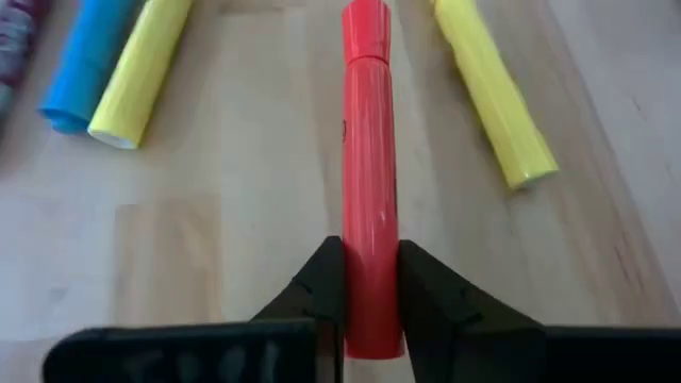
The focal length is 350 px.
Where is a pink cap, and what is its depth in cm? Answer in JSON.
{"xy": [358, 40], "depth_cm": 11.0}
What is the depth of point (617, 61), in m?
0.17
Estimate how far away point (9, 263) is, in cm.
13.9
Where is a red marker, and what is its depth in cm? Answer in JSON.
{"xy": [369, 198], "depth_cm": 9.6}
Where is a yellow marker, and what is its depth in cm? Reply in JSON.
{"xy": [521, 149], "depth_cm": 13.7}
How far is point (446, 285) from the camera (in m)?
0.07
